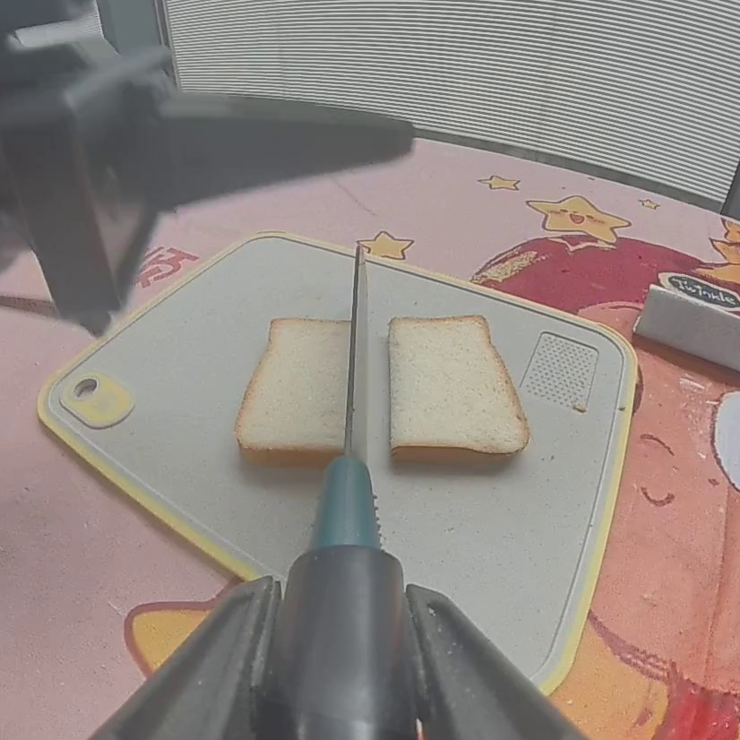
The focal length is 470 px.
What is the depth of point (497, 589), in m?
0.143
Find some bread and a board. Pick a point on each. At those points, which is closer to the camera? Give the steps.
Bread: at (452, 383), depth: about 20.0 cm
Board: at (506, 540), depth: about 15.6 cm
Compare the depths: 15.6 < 20.0
Closer: board
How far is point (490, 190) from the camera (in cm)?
39.2
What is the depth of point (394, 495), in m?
0.172
